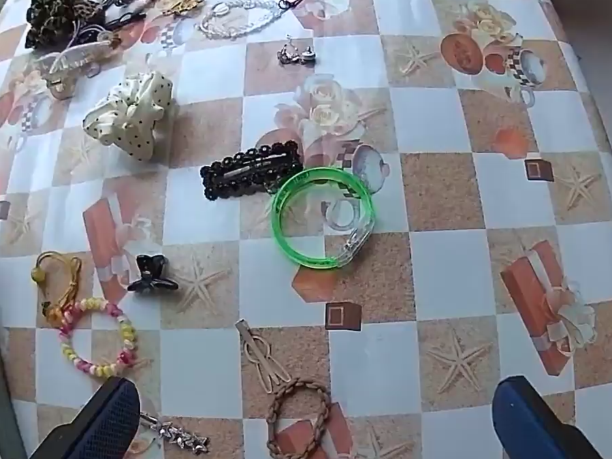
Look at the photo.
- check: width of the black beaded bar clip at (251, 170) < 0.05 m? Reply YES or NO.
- YES
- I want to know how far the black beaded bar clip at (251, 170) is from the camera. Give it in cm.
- Around 32 cm
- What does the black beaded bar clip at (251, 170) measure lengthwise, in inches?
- Around 3 in
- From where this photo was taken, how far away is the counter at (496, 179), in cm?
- Around 32 cm
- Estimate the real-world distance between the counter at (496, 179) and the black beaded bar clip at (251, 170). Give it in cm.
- Around 20 cm
